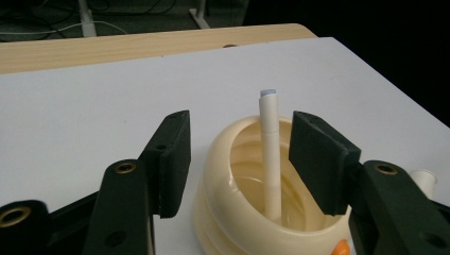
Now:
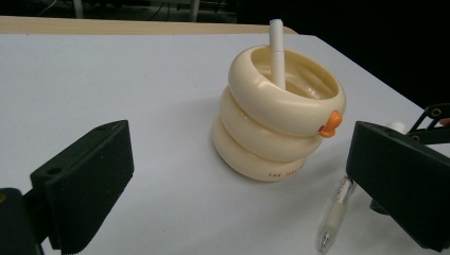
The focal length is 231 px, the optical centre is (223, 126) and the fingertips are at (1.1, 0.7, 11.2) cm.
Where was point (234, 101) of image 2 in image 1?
[208, 209]
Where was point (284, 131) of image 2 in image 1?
out of view
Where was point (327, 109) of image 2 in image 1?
[325, 245]
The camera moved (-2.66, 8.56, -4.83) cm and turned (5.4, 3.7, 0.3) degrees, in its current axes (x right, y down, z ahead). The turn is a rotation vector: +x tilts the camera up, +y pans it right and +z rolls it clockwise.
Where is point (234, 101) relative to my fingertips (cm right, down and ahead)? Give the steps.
In image 1: (208, 209)
Lens distortion: small
Without the rotation = (208, 209) rotated by (-5.4, -3.7, -0.3) degrees = (193, 235)
Disparity in y = 235 − 101 = 134 px
Pixels from centre = 235 − 126 = 109 px
Depth = (focal length × move down − pixels from centre × move ahead) ÷ disparity = (231 × 8.56 − 109 × (-4.83)) ÷ 134 = (1977.36 − (-526.47)) ÷ 134 = 2503.83 ÷ 134 = 18.7 cm
Right of the camera = (x − centre x) × depth ÷ focal length = (234 − 223) × 18.7 ÷ 231 = 0.9 cm
Down from the camera = (y − centre y) × depth ÷ focal length = (101 − 126) × 18.7 ÷ 231 = -2.0 cm
From the fingertips = (right, down, depth) − fingertips = (0.9, -2.0, 18.7) − (1.1, 0.7, 11.2) = (-0.2, -2.7, 7.5) cm
Is that point where the fingertips would close? no
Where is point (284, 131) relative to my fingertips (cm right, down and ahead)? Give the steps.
In image 1: out of view, so can't triangulate
Estimated depth ≈ 17.3 cm
Right of the camera = (x − centre x) × depth ÷ focal length = (284 − 223) × 17.3 ÷ 231 = 4.6 cm
Down from the camera = (y − centre y) × depth ÷ focal length = (131 − 126) × 17.3 ÷ 231 = 0.4 cm
From the fingertips = (right, down, depth) − fingertips = (4.6, 0.4, 17.3) − (1.1, 0.7, 11.2) = (3.5, -0.3, 6.1) cm
Is that point where the fingertips would close? no
